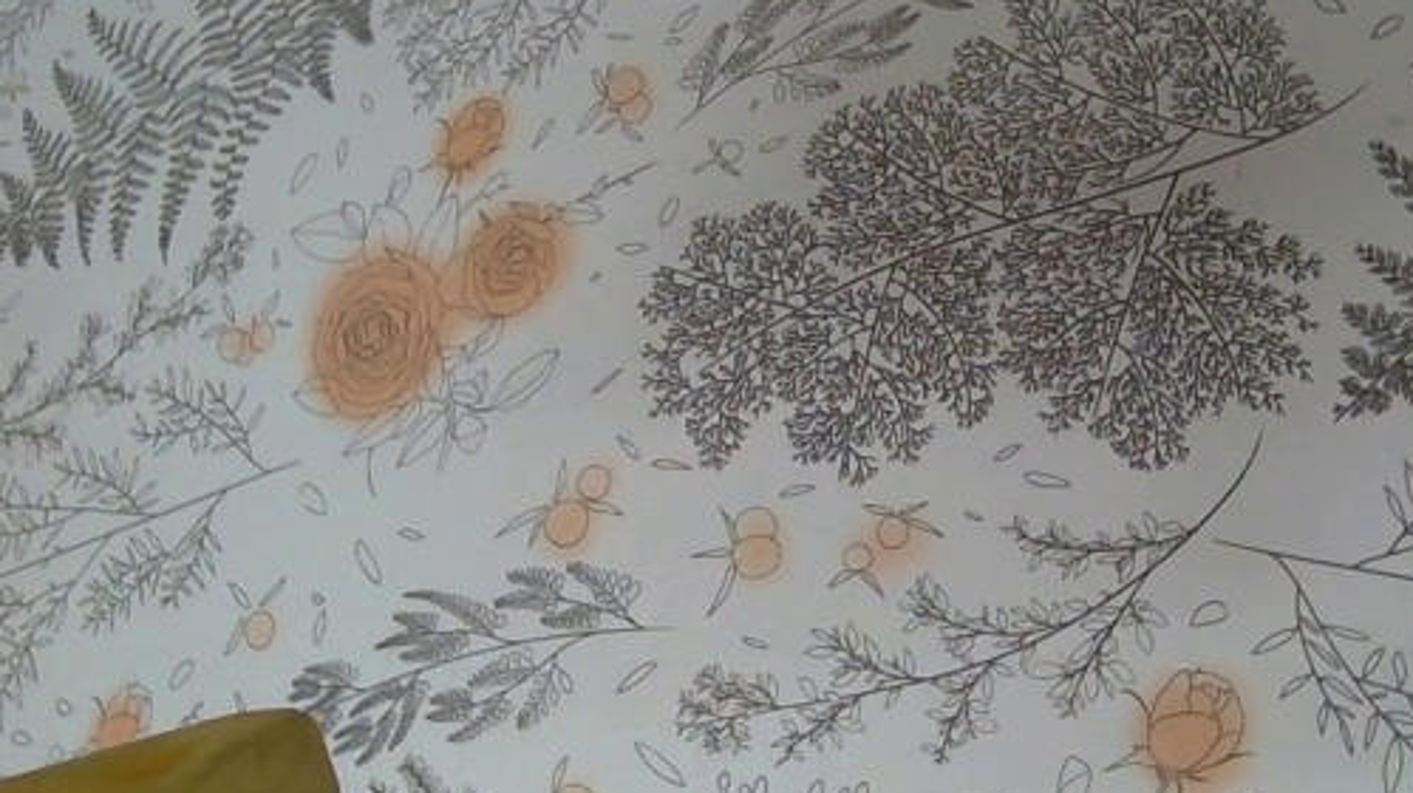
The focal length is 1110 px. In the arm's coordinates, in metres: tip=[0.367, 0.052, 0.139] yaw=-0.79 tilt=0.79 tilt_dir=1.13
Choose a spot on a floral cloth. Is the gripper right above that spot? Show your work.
Floral cloth: at (870, 276)
Going straight down, the gripper lands at: (1097, 701)
Gap right in the image ≈ -0.042 m
Gap up in the image ≈ 0.090 m
Image right, in the arm's axes = (cos(yaw), sin(yaw)) = (cos(-0.79), sin(-0.79)) = (0.704, -0.710)
Image up, in the arm's axes = (-sin(yaw), cos(yaw)) = (0.710, 0.704)
Move = gap right × image right + gap up × image up = -0.042 × (0.704, -0.710) + 0.090 × (0.710, 0.704) = (0.034, 0.093) m
New position = tip + move = (0.367, 0.052) + (0.034, 0.093) = (0.401, 0.145) m
Distance to move = √(0.034² + 0.093²) = 0.099 m
Lined up (within 0.02 m)? 0.099 ≥ 0.02, so no
